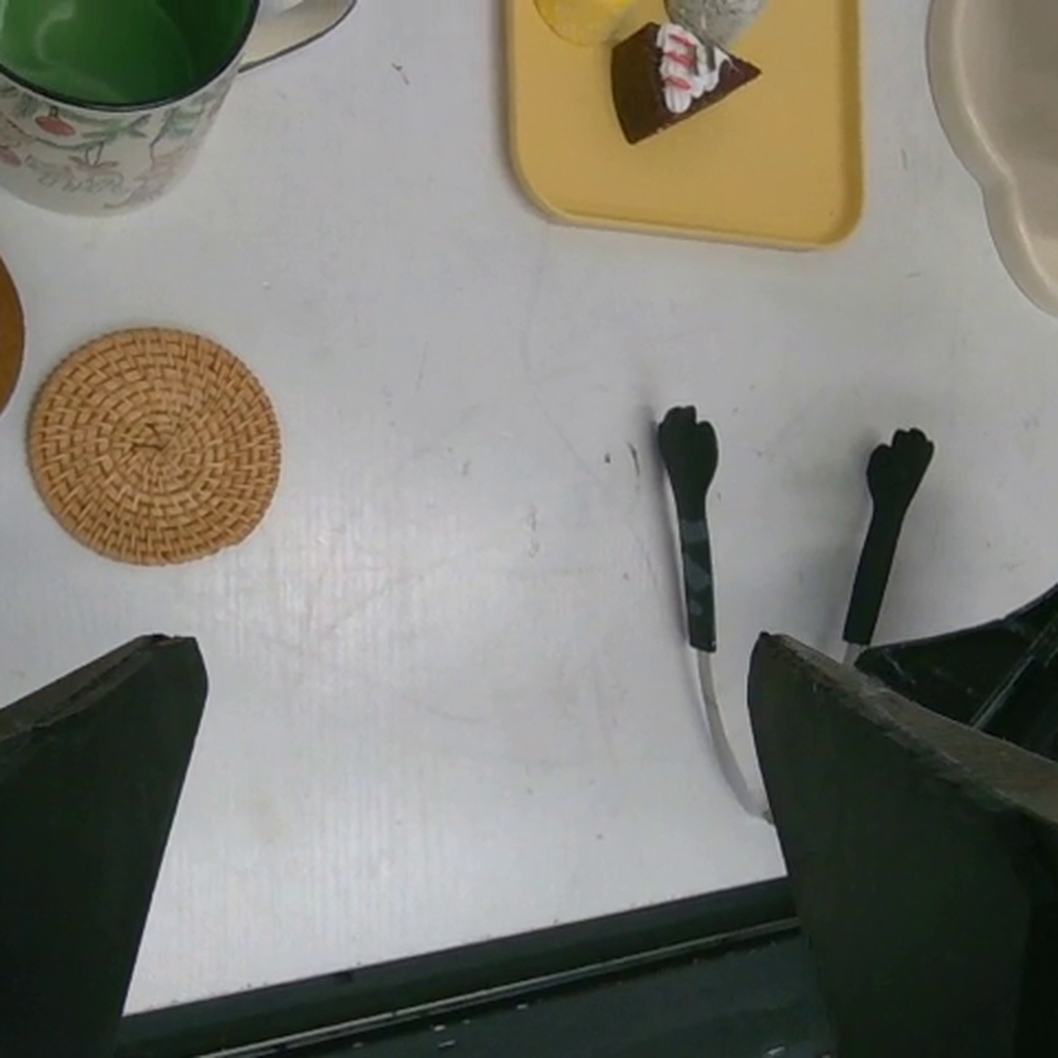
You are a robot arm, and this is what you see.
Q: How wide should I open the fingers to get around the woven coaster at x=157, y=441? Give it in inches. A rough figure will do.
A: 4 inches.
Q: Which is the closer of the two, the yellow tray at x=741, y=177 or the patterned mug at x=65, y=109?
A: The patterned mug.
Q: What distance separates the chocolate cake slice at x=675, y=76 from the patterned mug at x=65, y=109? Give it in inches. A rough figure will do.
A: 11 inches.
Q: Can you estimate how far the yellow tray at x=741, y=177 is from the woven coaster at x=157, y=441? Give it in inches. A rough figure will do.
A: 13 inches.
